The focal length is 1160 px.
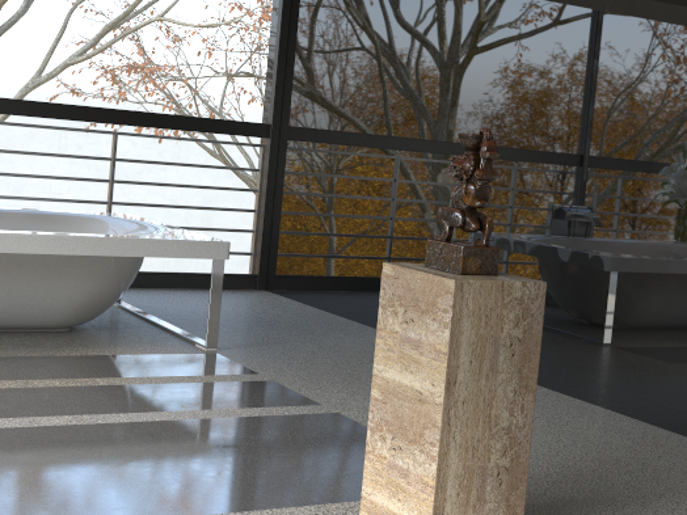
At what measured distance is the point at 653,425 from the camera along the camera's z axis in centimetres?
464

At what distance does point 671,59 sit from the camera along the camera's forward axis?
4.58 meters

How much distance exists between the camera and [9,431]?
371 cm

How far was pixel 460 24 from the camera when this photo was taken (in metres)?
5.82

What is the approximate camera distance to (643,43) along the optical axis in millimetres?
4725

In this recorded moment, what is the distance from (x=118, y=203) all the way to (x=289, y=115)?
338 cm

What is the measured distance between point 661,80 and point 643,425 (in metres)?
1.38

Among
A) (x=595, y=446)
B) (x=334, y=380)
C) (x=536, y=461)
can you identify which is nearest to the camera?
(x=536, y=461)

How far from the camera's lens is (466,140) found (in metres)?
2.97

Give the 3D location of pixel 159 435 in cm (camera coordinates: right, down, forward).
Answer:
(-60, 58, 382)

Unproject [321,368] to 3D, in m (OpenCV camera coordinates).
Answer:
(-0.10, 0.49, 5.17)

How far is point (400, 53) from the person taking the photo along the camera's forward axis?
20.6 feet

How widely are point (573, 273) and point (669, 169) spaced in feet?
2.27

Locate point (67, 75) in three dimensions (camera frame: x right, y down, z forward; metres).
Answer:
(-2.02, -1.34, 8.49)

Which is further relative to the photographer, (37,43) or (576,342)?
(37,43)

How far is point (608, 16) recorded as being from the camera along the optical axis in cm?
490

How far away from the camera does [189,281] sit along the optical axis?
7341mm

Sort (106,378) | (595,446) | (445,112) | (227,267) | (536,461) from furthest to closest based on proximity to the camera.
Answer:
(227,267) → (445,112) → (106,378) → (595,446) → (536,461)

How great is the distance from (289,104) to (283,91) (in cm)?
12

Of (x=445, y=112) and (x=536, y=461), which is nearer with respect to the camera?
(x=536, y=461)

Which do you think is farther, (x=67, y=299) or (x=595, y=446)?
(x=67, y=299)

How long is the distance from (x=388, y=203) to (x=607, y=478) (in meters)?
2.82

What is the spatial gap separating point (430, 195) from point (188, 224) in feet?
11.7
